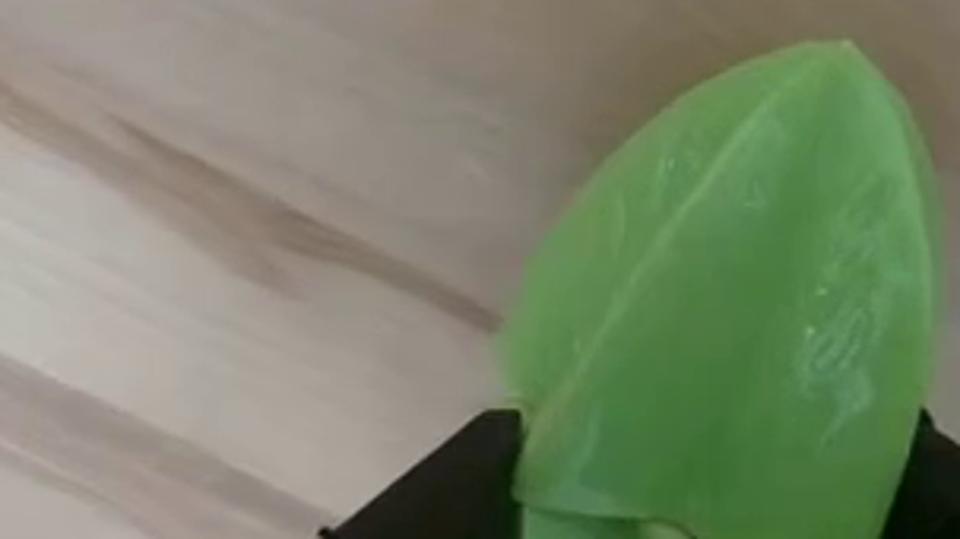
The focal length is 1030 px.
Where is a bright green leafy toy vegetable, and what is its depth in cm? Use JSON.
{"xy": [717, 334], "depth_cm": 8.7}
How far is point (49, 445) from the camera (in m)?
0.156
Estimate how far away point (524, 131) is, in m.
0.123
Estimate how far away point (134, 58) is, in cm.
12.4
